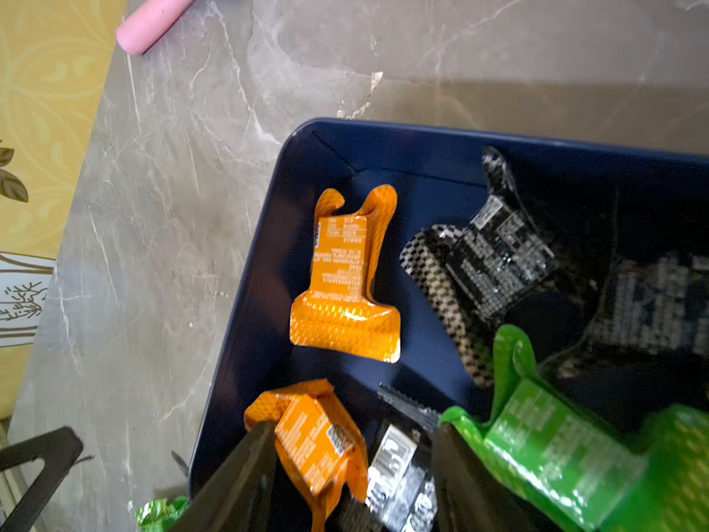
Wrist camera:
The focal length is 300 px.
jaw alignment to the green cookie packet at (680, 479)	right 105 mm, then down 10 mm
the green cookie packet at (680, 479) observed depth	94 mm
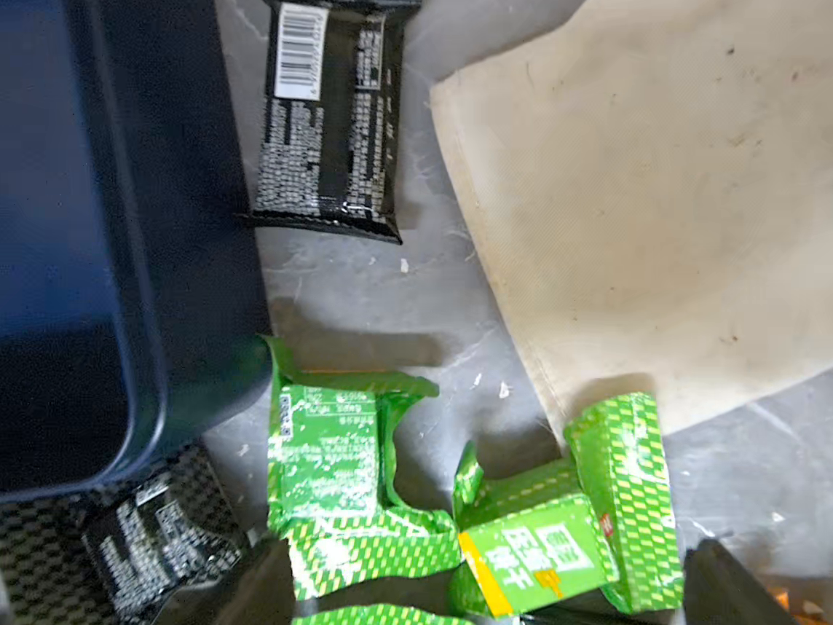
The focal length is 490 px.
jaw alignment to the black cookie packet at (341, 7)	left 45 mm, then up 92 mm
the black cookie packet at (341, 7) observed depth	158 mm
